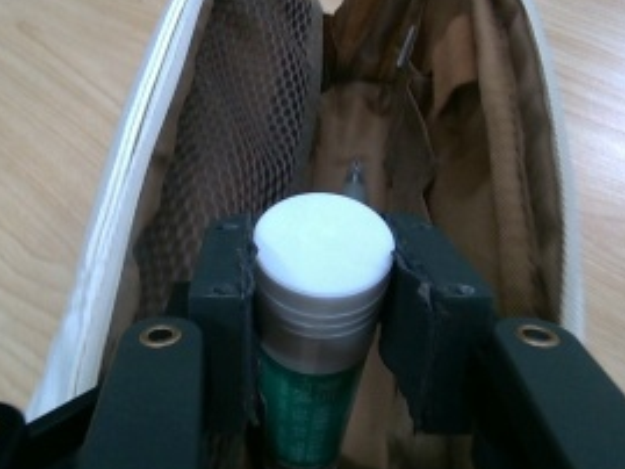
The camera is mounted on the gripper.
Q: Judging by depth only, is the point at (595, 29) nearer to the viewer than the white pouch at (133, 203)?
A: no
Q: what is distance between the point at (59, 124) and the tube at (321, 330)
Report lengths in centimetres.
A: I'd say 22.2 cm.
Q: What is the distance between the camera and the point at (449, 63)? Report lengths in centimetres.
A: Somewhere near 14.4 cm.
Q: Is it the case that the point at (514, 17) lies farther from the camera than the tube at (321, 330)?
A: yes
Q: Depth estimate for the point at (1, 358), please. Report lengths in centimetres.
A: I'd estimate 18.9 cm.
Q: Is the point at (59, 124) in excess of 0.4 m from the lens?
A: no
